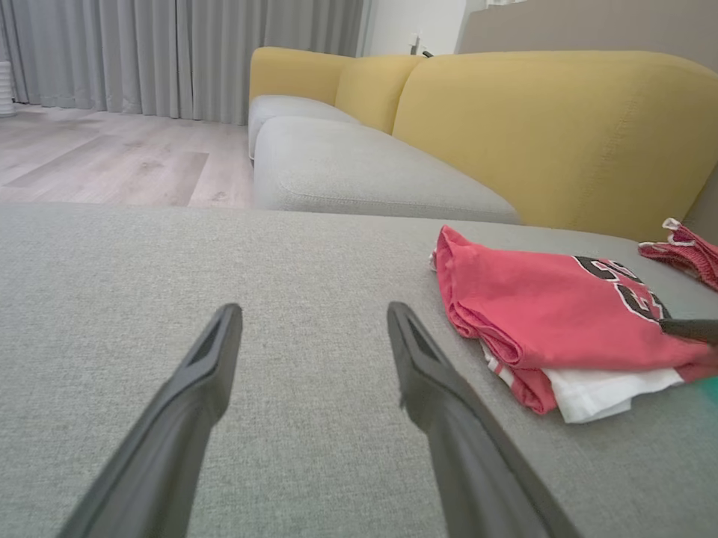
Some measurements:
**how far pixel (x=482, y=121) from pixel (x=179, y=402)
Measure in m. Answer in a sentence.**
As the crow flies, pixel (x=482, y=121) to pixel (x=179, y=402) is 1.168 meters.

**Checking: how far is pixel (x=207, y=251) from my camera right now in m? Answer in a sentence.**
Along the camera's viewing axis, pixel (x=207, y=251) is 0.311 meters out.

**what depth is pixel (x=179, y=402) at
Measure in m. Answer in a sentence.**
Looking through the camera, pixel (x=179, y=402) is about 0.065 meters away.

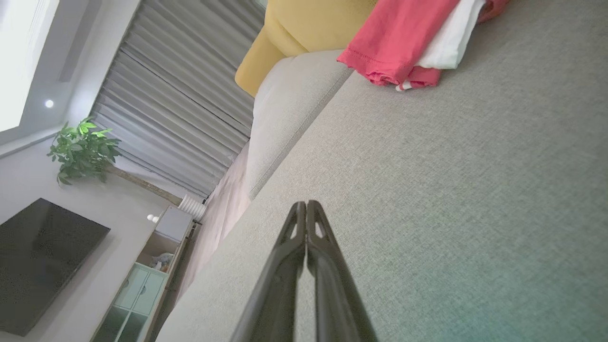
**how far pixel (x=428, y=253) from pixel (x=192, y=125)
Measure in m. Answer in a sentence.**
As the crow flies, pixel (x=428, y=253) to pixel (x=192, y=125) is 4.025 meters.

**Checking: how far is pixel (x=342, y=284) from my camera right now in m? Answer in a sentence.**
Along the camera's viewing axis, pixel (x=342, y=284) is 0.064 meters out.

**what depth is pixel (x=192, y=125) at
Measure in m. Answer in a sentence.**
Looking through the camera, pixel (x=192, y=125) is about 3.589 meters away.

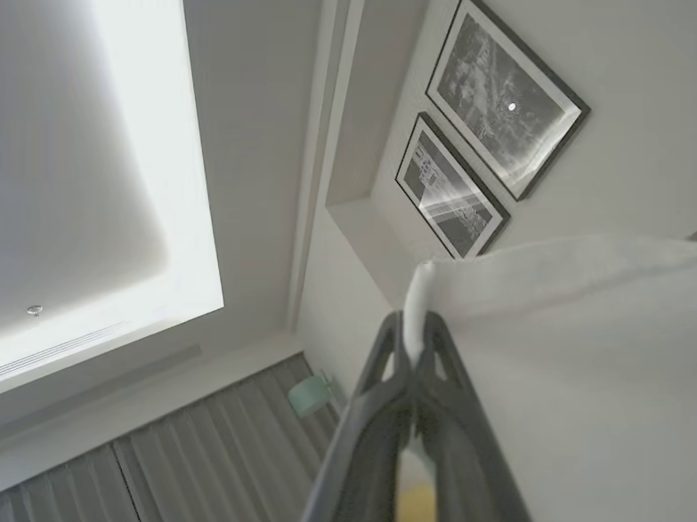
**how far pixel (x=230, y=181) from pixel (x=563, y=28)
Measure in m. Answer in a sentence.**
As the crow flies, pixel (x=230, y=181) to pixel (x=563, y=28) is 1.662 meters.

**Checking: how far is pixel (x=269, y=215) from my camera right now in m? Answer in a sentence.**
Along the camera's viewing axis, pixel (x=269, y=215) is 2.693 meters out.

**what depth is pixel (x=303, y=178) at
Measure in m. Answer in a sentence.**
Looking through the camera, pixel (x=303, y=178) is about 2.493 meters away.

